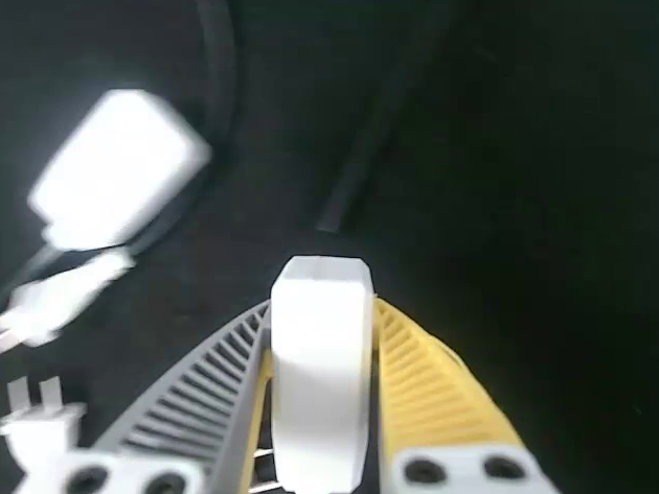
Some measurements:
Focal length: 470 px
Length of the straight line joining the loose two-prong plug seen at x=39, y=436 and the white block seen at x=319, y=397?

Straight line: 12.3cm.

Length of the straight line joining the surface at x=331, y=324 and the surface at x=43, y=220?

Straight line: 12.9cm.

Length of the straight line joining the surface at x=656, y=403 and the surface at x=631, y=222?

Straight line: 6.2cm.

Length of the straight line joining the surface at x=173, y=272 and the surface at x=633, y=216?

Straight line: 15.8cm.

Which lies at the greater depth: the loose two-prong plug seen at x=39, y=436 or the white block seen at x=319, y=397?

The loose two-prong plug, by depth.

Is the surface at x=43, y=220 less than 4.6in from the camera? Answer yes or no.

no

